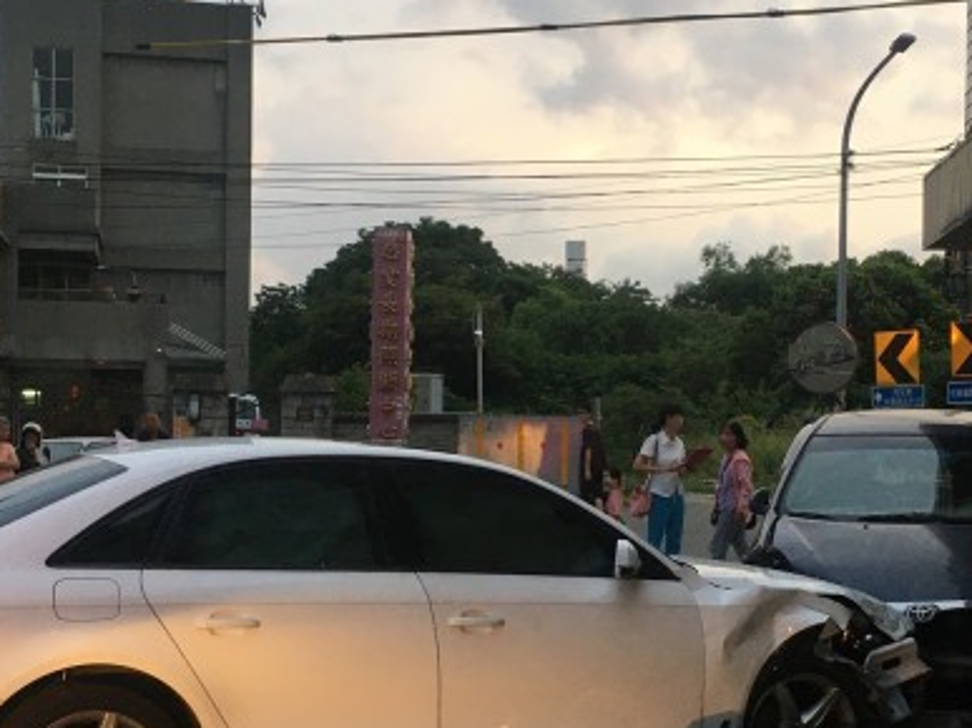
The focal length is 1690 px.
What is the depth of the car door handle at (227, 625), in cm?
575.0
